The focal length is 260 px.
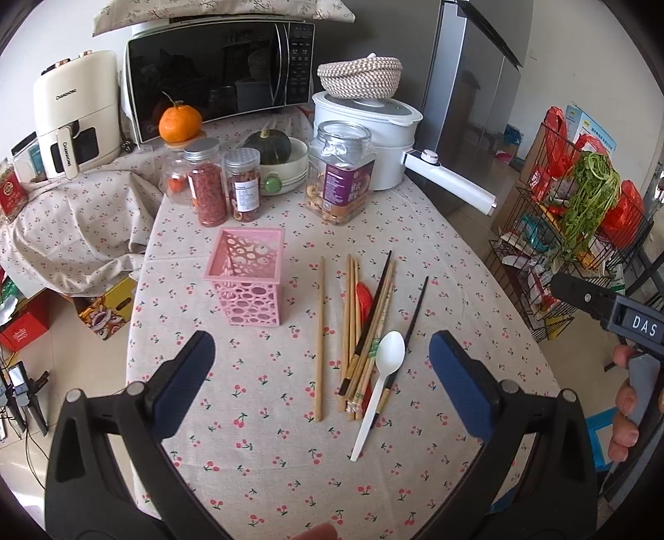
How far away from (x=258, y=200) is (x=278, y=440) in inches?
14.22

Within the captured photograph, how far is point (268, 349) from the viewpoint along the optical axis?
0.943 ft

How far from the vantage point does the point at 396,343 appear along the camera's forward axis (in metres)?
0.28

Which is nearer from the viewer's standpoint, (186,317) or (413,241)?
(186,317)

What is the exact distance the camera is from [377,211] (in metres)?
0.49

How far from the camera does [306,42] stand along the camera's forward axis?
0.47 meters

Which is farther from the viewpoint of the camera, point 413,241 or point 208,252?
point 413,241

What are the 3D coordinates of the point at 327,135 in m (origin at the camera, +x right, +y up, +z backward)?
(0.010, 0.189, -0.352)

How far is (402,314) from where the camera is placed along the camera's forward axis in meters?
0.34

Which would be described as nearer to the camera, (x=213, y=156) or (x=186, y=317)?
(x=186, y=317)

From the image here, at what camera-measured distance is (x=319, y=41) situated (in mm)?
646

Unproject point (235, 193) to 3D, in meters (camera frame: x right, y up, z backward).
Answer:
(-0.138, 0.110, -0.389)

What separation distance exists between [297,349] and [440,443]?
0.21 metres

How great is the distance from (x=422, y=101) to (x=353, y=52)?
0.29 metres

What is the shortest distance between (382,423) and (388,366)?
0.07 m

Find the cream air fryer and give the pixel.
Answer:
(75, 112)

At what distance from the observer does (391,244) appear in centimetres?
43.3

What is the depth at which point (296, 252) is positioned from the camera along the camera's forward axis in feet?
1.31
